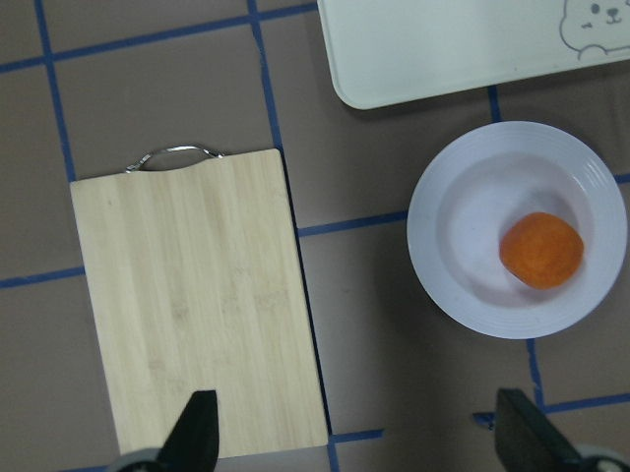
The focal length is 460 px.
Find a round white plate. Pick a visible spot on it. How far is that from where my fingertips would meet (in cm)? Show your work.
Where the fingertips would meet: pixel (353, 401), depth ≈ 16.0 cm
Round white plate: pixel (506, 171), depth ≈ 48.5 cm
Forward = object depth - fingertip depth = 48.5 - 16.0 = 32.5 cm
Right of the fingertips ≈ 18.8 cm
Down from the fingertips ≈ -12.8 cm
Straight-line distance = √(forward² + right² + down²) = √(32.5² + 18.8² + (-12.8)²) = 39.7 cm
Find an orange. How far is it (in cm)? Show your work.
Pixel: (541, 250)
Opposite edges: (515, 224), (569, 277)
Apparent span = √((569 - 515)² + (277 - 224)²) = 76 px
Physical span ≈ 7.3 cm
Depth = focal length · physical span / apparent span = 460 · 7.3 / 76 = 44.2 cm
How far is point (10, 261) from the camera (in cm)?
53.4
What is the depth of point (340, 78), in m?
0.499
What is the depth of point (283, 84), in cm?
50.6
